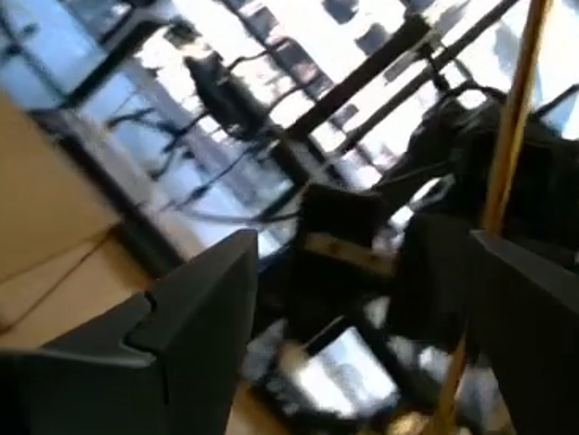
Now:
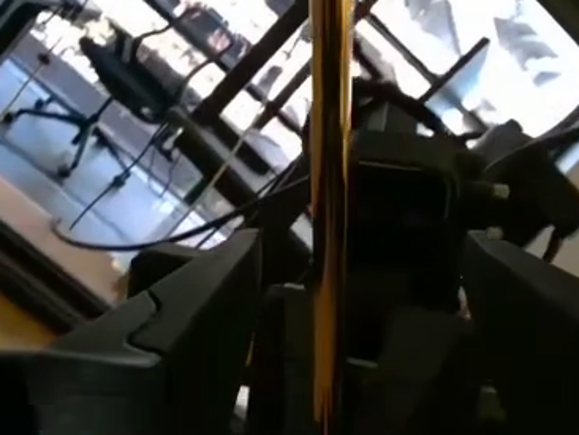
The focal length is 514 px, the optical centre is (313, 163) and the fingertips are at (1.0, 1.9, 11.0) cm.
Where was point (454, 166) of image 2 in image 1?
[562, 146]
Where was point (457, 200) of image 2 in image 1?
[563, 171]
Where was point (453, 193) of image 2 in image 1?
[559, 166]
